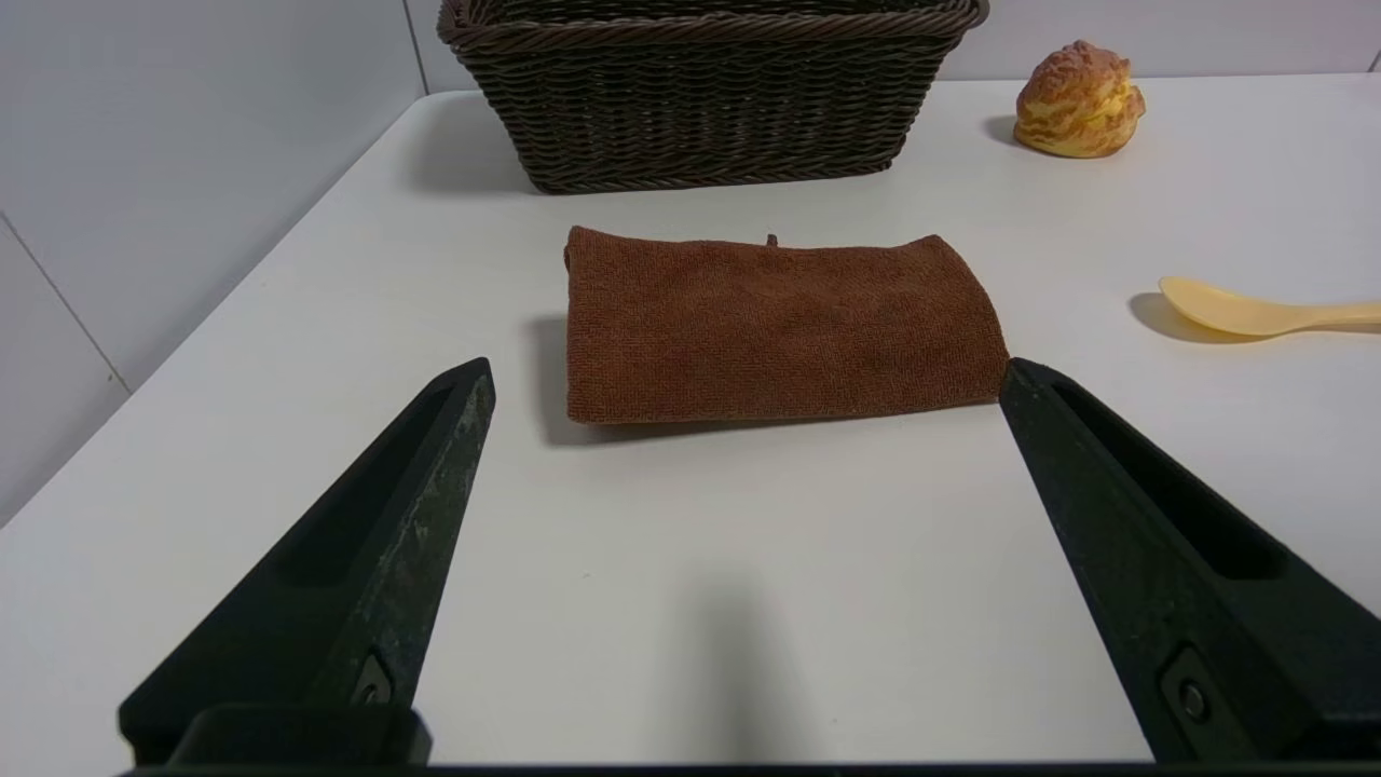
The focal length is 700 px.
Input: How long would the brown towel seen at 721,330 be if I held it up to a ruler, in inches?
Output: Approx. 6.4 in.
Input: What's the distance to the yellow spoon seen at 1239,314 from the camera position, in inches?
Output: Approx. 11.8 in.
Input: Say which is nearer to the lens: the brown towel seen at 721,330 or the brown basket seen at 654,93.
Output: The brown towel.
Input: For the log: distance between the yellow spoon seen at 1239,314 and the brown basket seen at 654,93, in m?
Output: Approx. 0.297 m.
